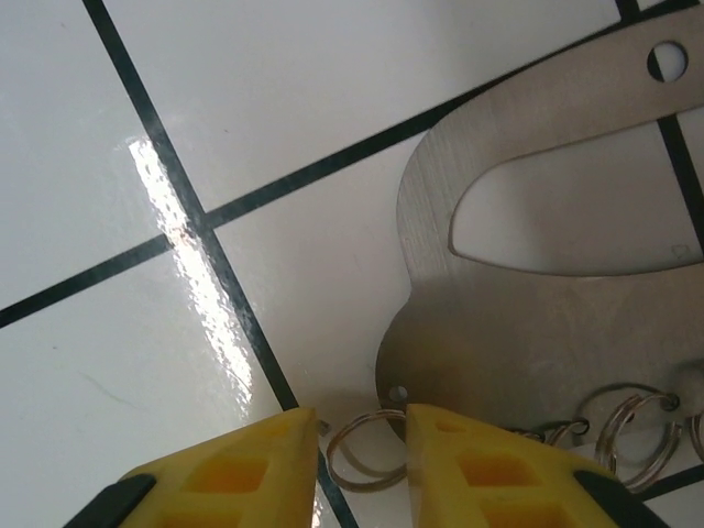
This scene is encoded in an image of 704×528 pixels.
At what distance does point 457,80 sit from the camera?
0.090 metres

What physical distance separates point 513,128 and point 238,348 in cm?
7.7

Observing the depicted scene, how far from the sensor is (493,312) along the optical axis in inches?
3.80

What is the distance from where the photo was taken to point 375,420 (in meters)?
0.101

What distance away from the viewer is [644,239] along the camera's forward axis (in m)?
0.093

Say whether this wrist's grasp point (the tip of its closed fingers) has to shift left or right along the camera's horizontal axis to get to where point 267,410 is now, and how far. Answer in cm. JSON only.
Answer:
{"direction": "left", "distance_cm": 2.2}

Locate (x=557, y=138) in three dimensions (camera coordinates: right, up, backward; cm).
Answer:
(4.3, 2.8, -9.1)

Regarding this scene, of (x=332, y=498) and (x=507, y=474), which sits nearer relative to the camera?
(x=507, y=474)

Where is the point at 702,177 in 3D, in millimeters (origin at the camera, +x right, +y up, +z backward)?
(74, 19, -91)

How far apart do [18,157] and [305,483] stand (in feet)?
0.305

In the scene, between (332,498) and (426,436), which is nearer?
(426,436)

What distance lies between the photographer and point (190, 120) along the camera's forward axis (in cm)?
9.3

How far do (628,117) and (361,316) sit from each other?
0.070 m

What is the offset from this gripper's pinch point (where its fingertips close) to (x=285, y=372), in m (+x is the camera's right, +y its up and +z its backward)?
(-0.017, 0.010, -0.007)

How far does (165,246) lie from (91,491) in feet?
0.213

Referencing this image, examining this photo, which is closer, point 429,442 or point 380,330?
point 429,442

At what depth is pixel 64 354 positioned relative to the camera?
0.334 ft

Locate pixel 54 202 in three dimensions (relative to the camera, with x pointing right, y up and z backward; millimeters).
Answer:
(-67, 15, -97)

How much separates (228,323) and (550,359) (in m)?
0.074

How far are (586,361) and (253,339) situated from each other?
0.076 meters

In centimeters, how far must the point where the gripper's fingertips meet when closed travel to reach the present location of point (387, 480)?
2.0

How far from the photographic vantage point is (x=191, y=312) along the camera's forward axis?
99 millimetres

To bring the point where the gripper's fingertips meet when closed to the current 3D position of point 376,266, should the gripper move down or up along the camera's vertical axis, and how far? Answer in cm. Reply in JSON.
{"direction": "up", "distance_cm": 3.5}

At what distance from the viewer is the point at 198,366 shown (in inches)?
3.97

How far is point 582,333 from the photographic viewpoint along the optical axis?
0.317 ft
